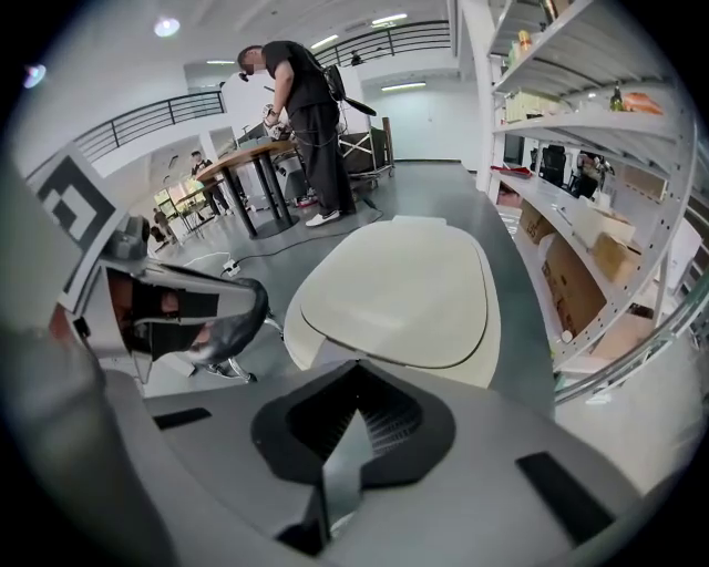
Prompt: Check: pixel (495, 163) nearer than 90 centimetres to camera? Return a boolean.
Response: false

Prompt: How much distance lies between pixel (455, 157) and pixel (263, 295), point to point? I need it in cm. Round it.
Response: 533 centimetres

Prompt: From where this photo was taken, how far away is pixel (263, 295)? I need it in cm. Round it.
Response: 49 centimetres

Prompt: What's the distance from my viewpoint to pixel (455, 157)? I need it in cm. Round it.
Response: 350 centimetres

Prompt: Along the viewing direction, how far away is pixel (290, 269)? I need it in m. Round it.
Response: 0.96 metres

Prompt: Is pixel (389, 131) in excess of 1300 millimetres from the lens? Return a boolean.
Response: true

